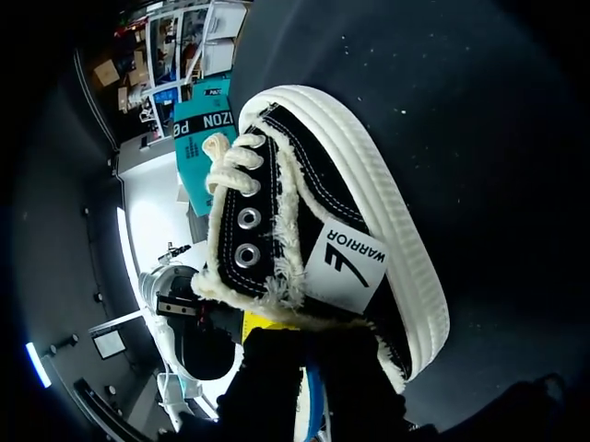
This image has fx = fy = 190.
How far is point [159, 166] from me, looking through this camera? ~2101 millimeters
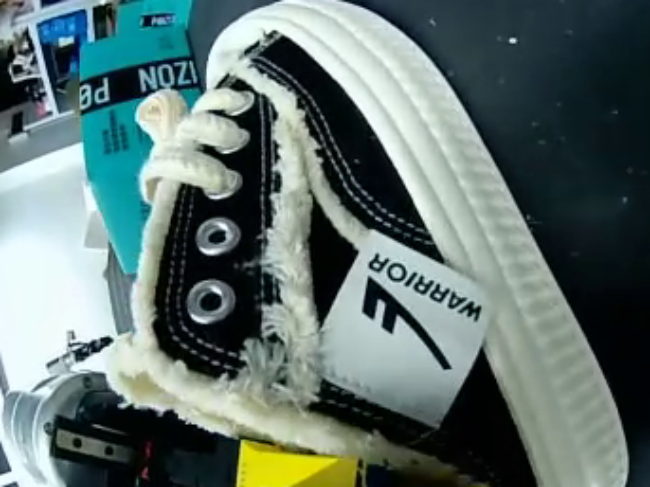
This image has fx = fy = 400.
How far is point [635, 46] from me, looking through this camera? ~62 millimeters
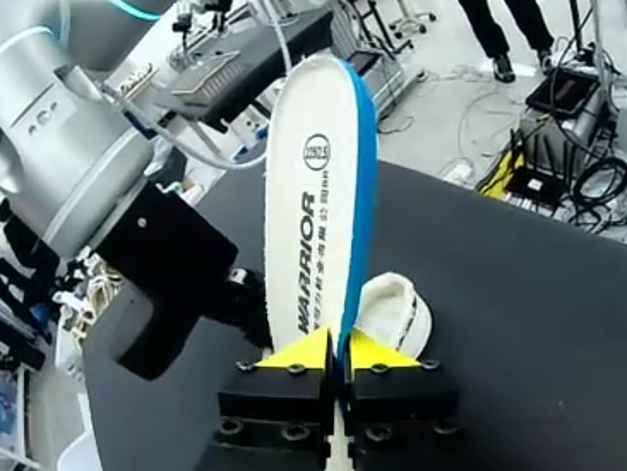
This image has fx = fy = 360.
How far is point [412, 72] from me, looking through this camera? ~1964 millimeters
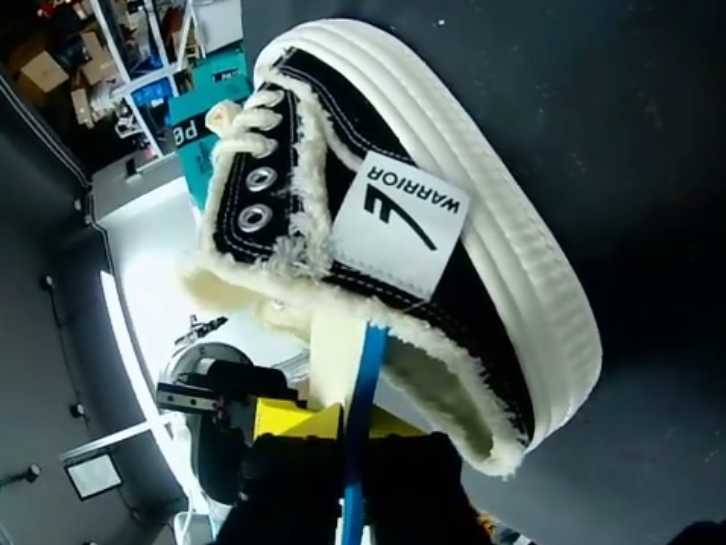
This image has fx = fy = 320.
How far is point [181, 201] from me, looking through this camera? ~2571 millimeters
